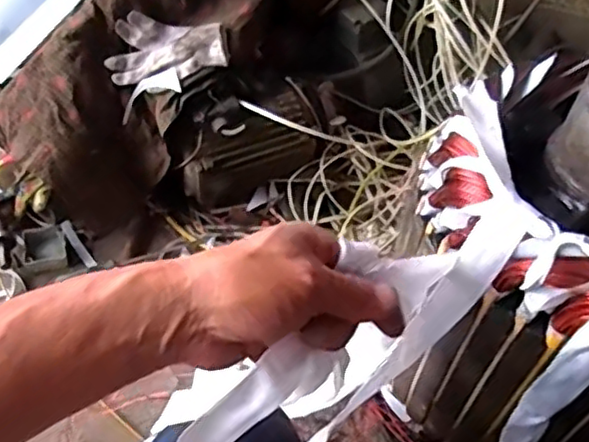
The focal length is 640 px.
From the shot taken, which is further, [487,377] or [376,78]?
[376,78]

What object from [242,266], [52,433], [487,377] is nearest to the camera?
[242,266]

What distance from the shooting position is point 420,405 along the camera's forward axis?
0.579 m

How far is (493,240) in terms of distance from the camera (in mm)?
407

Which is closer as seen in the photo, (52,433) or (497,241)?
(497,241)

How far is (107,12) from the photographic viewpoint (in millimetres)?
972

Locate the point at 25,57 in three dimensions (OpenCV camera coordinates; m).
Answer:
(-0.456, -0.277, 1.016)

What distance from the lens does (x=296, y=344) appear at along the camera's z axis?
360 millimetres

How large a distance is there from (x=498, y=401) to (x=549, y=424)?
0.109ft

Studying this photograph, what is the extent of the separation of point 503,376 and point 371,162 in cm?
74.1

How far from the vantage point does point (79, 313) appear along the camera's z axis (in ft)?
1.029

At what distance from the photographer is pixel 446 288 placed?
1.437ft

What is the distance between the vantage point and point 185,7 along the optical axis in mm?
1031

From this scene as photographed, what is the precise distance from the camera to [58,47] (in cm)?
95.9

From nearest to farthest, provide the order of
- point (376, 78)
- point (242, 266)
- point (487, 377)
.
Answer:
point (242, 266)
point (487, 377)
point (376, 78)

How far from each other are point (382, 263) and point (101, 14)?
77.1 centimetres

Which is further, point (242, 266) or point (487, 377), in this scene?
point (487, 377)

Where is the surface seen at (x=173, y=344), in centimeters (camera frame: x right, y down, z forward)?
(-6.4, 6.3, 33.4)

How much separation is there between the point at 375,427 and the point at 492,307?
572 mm

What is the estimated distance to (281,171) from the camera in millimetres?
1126

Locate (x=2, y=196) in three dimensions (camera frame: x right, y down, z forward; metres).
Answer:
(-0.473, -0.039, 0.982)

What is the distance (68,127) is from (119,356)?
2.357 feet

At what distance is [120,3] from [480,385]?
0.786m
